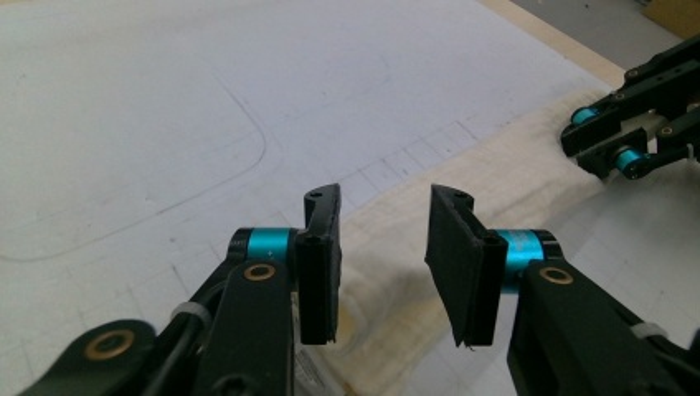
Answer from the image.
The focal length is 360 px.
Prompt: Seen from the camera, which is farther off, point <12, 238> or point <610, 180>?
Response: point <610, 180>

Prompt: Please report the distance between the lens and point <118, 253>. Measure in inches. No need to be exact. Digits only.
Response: 7

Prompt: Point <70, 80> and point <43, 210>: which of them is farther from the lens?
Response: point <70, 80>

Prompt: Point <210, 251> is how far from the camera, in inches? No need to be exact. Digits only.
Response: 7

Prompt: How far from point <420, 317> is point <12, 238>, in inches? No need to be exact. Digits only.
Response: 8

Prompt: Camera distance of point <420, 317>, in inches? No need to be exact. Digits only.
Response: 7

